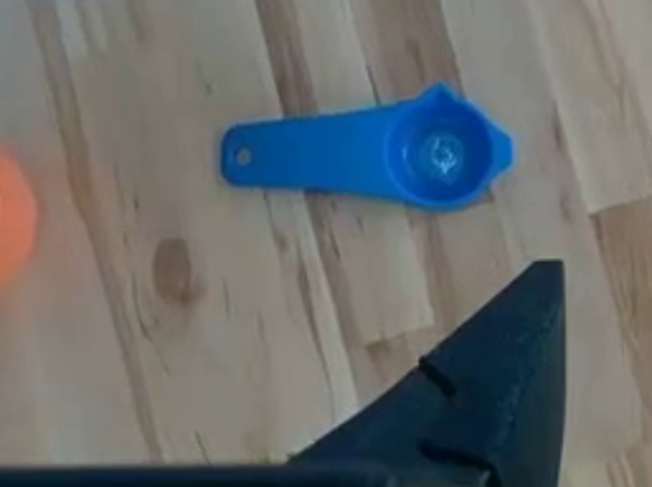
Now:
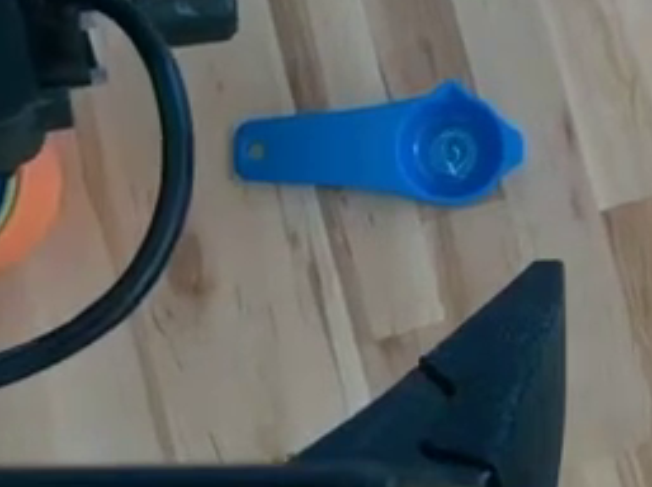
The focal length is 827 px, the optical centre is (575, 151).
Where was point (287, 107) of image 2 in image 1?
[275, 112]
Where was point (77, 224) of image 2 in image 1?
[63, 230]
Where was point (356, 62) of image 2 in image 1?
[344, 66]
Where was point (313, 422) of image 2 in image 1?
[302, 427]
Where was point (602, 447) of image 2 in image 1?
[592, 450]
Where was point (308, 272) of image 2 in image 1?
[296, 277]
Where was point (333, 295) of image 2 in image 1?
[322, 300]
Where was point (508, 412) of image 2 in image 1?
on the gripper
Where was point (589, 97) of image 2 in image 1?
[578, 100]
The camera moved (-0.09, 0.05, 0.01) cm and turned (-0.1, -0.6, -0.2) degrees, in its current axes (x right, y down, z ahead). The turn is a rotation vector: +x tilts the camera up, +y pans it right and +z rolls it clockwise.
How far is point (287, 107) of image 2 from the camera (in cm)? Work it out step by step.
In image 1: (275, 112)
Lens distortion: small
With the camera's turn undone = (275, 112) rotated by (0.1, 0.6, 0.2) degrees = (285, 110)
Shift in y = 110 − 107 = 3 px, too small to triangulate
Estimated depth ≈ 40.0 cm
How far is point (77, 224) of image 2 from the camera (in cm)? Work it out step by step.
In image 1: (63, 230)
Lens distortion: small
With the camera's turn undone = (63, 230) rotated by (0.1, 0.6, 0.2) degrees = (75, 226)
Shift in x = 75 − 77 = -2 px, too small to triangulate
Estimated depth ≈ 37.6 cm
